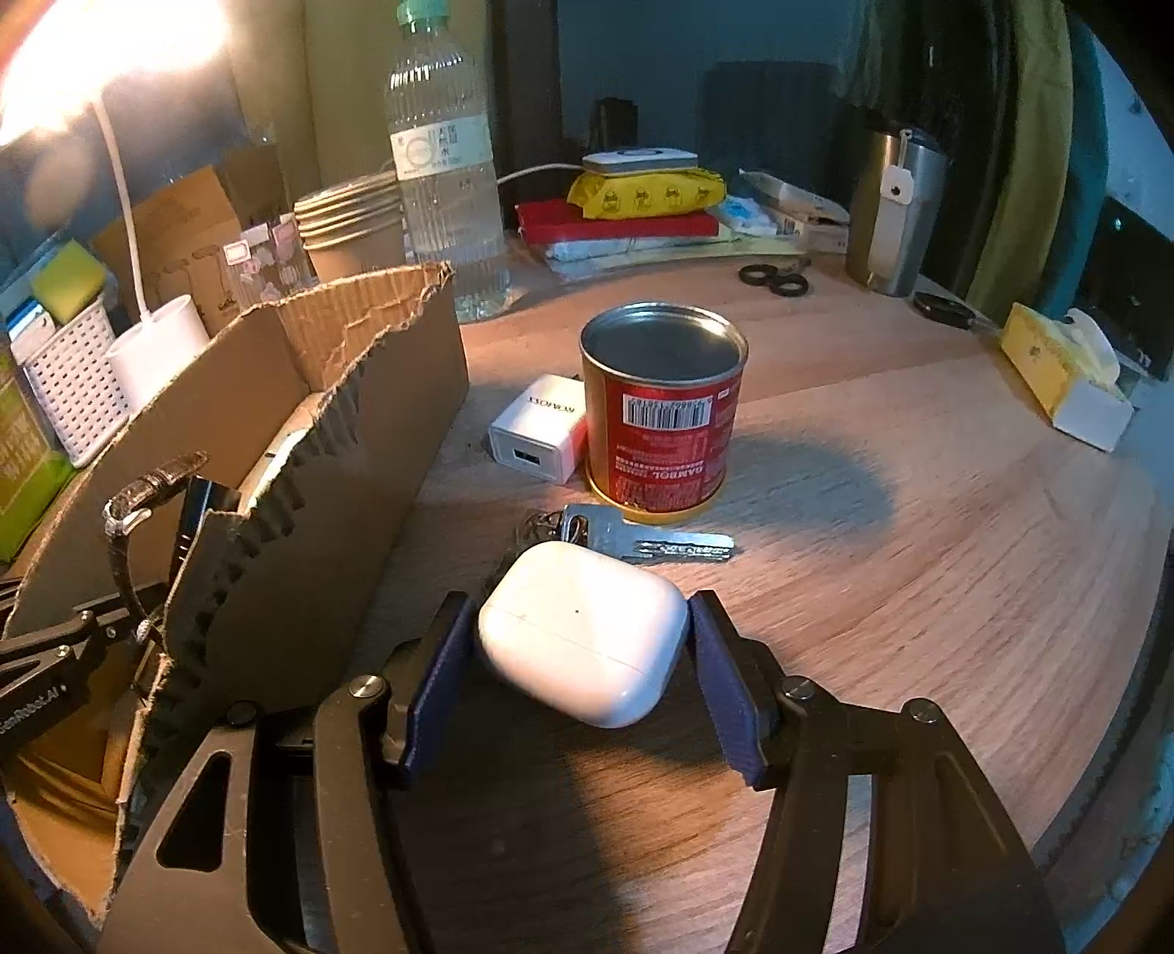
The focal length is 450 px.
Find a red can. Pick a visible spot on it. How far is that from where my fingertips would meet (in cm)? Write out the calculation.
Where the fingertips would meet: at (583, 604), depth ≈ 12.9 cm
Red can: at (664, 417), depth ≈ 13.1 cm
Ahead = object depth - fingertip depth = 13.1 - 12.9 = 0.2 cm
Right of the fingertips ≈ 2.4 cm
Down from the fingertips ≈ -5.5 cm
Total distance = √(ahead² + right² + down²) = √(0.2² + 2.4² + (-5.5)²) = 6.0 cm
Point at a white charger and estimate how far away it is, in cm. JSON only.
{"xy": [538, 433], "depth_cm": 17.1}
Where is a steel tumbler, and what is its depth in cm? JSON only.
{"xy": [892, 213], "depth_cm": 25.4}
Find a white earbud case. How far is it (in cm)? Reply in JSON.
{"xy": [588, 631], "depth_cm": 9.9}
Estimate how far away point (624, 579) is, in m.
0.108
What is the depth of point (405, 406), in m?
0.153
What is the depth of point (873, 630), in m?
0.124
